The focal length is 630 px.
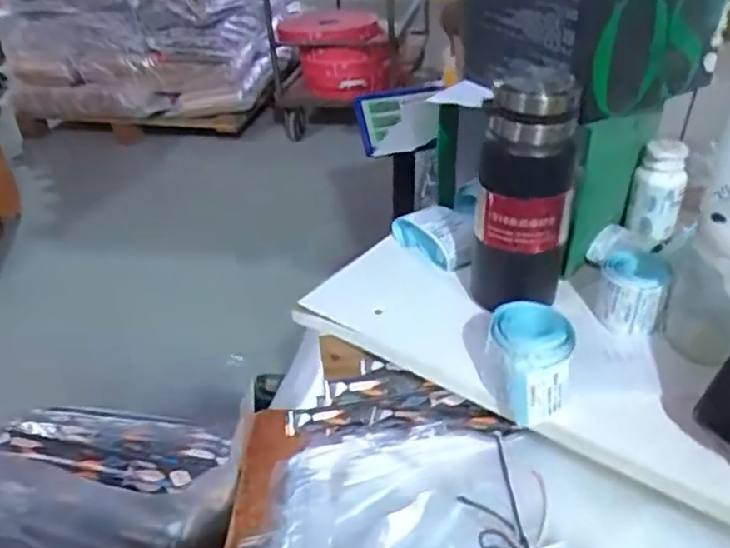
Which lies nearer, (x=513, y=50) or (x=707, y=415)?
(x=707, y=415)

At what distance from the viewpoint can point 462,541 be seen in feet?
1.571

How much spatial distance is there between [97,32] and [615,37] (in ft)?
7.312

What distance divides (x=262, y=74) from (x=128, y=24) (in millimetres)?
534

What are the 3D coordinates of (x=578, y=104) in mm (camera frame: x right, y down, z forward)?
(167, -132, 491)

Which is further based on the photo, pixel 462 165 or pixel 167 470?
pixel 462 165

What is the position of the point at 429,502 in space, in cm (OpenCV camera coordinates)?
(5.1, 18.1, 49.7)

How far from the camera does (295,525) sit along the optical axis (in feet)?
1.771

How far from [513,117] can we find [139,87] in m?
2.256

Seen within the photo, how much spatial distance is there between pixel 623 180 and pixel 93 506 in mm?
587

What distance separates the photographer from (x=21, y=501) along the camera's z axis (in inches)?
21.39

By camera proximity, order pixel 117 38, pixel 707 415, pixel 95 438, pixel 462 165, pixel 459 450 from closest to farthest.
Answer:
pixel 707 415 < pixel 459 450 < pixel 95 438 < pixel 462 165 < pixel 117 38

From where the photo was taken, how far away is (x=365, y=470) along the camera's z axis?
1.740 feet

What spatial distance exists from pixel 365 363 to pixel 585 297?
224 mm

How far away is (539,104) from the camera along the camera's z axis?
0.485 meters

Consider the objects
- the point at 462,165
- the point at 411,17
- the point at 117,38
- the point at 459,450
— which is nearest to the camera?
the point at 459,450

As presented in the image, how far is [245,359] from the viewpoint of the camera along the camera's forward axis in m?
2.469

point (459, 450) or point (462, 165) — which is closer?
point (459, 450)

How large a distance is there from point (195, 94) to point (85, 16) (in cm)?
44.4

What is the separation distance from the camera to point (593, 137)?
553mm

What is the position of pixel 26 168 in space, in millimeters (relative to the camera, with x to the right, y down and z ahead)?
(-1301, -404, 2410)

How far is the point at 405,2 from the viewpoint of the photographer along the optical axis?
2490 mm

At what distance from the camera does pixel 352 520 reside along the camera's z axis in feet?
1.656
